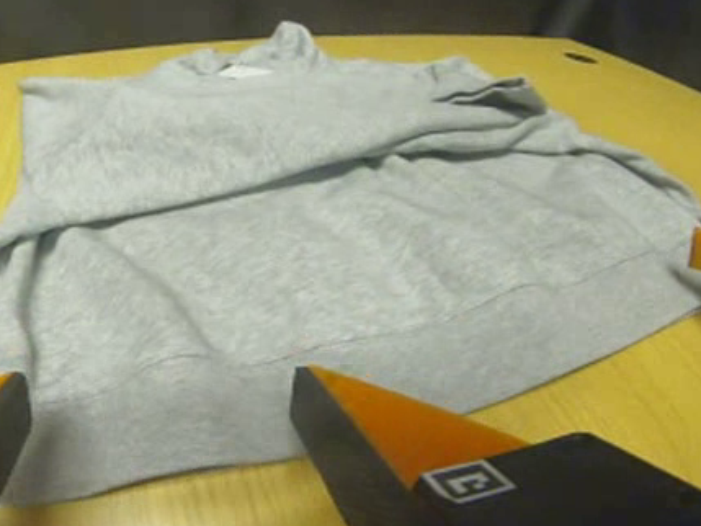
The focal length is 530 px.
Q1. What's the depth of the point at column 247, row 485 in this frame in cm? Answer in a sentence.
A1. The point at column 247, row 485 lies at roughly 15.8 centimetres from the camera.

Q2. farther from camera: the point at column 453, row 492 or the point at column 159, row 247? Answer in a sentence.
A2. Of the two, the point at column 453, row 492 and the point at column 159, row 247, the farther is the point at column 159, row 247.

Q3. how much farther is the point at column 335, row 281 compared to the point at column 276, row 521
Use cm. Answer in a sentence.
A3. The front-to-back separation from the point at column 276, row 521 back to the point at column 335, row 281 is 8.9 centimetres.

